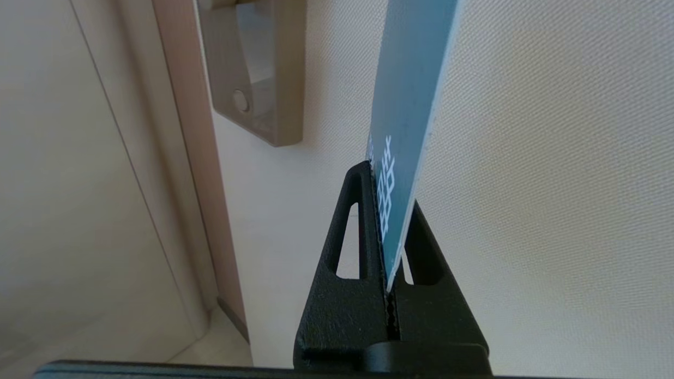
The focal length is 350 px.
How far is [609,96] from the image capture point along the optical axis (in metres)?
0.10

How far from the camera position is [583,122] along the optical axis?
10.9 centimetres

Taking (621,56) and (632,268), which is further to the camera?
(632,268)

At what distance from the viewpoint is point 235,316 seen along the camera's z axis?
0.95 m

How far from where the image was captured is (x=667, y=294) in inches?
4.53

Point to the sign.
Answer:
[407, 110]

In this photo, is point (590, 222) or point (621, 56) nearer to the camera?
point (621, 56)

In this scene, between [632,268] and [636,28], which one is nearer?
[636,28]

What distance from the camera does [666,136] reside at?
96 mm

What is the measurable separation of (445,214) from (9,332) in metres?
0.73

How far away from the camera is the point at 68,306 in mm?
614

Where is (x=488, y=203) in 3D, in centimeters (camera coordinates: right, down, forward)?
(6.3, 0.6, 14.6)

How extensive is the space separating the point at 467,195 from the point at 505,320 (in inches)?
2.72

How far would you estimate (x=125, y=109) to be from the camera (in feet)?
1.77

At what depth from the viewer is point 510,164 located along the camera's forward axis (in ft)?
0.43

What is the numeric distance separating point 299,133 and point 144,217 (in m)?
0.54

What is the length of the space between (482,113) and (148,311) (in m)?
0.83

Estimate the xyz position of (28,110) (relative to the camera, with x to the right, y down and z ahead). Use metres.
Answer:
(-0.390, -0.099, 0.445)
